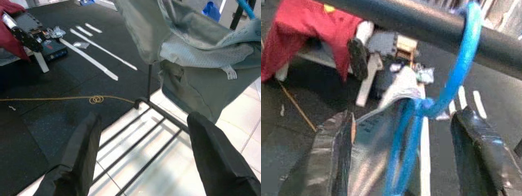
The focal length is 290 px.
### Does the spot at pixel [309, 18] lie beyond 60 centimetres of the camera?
Yes

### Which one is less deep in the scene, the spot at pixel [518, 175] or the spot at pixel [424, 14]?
The spot at pixel [518, 175]

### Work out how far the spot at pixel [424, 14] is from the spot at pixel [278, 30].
115.8 centimetres

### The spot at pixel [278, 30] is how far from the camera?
116.8 centimetres

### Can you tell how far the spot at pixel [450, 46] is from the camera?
15.5 centimetres

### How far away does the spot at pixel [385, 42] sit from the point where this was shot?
130.8 centimetres

